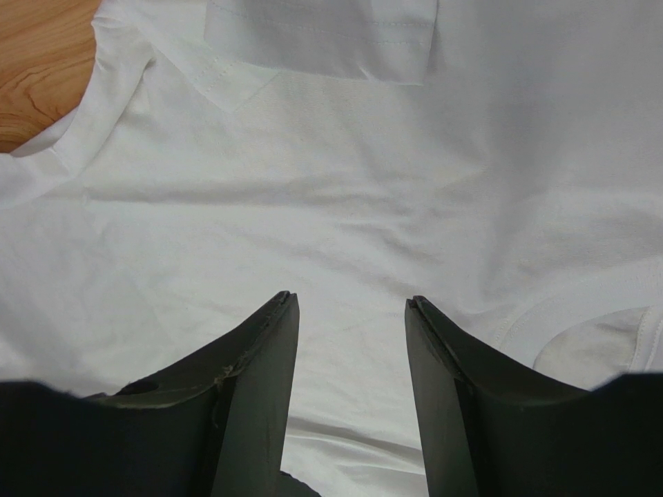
Along the viewing direction, how far away is point [305, 457] in cm? Use a full sentence.
Answer: The distance from the camera to point [305, 457] is 42.1 cm.
Checking: how far is point [242, 223] from my camera right now in cm? Use a full sentence.
Answer: The range from the camera to point [242, 223] is 26.0 cm.
Which one is less deep in the scene, point [206, 356] or point [604, 248]? Use a full sentence.
Answer: Of point [206, 356] and point [604, 248], nearest the camera position is point [206, 356].
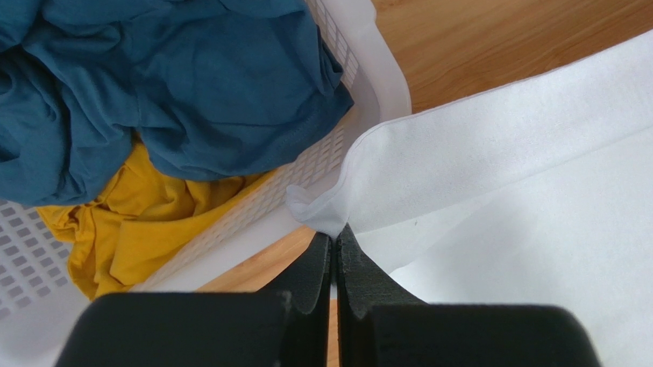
Along the viewing direction, how far away is point [68, 23] in cm? Use a full sentence.
Answer: The distance from the camera to point [68, 23] is 21.3 cm.
Checking: how far is point [525, 56] from my camera right now in cm? Use a full sentence.
Answer: The range from the camera to point [525, 56] is 23.2 cm.
Which one is less deep in the scene, point [178, 127] or point [532, 186]? Use a full sentence.
Answer: Of point [178, 127] and point [532, 186], nearest the camera position is point [532, 186].
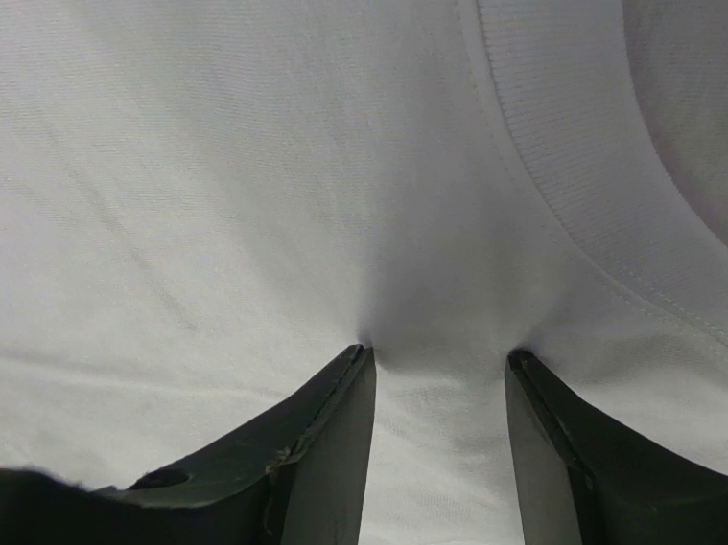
Along the viewing direction, how far away is point [113, 356] in cm? Use a full sentence.
Answer: The distance from the camera to point [113, 356] is 21.4 cm.
Checking: how far is point [263, 16] from my camera right now in cm? Use a full sentence.
Answer: The range from the camera to point [263, 16] is 10.1 cm.
Which one is less deep in the scene, point [117, 144] or point [564, 509]? Use a full sentence.
Answer: Of point [117, 144] and point [564, 509], nearest the camera position is point [564, 509].
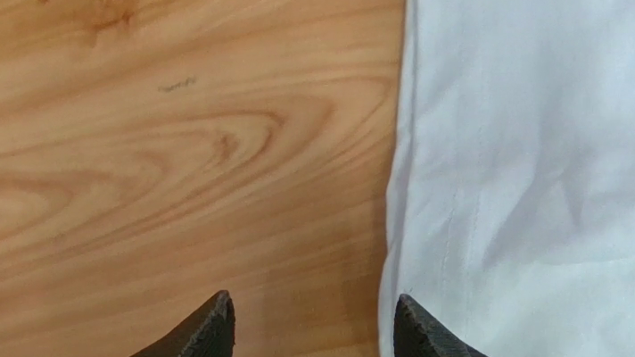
Along the viewing direction, how far away is point [78, 122] in cm? Use a full sentence.
Answer: The distance from the camera to point [78, 122] is 20.2 cm.
Checking: how far is point [194, 239] from my camera right now in cm? Use a full sentence.
Answer: The range from the camera to point [194, 239] is 18.9 cm.
Which one is less deep in the scene, point [485, 194] or point [12, 274]? Use a full sentence.
Answer: Of point [485, 194] and point [12, 274], nearest the camera position is point [485, 194].
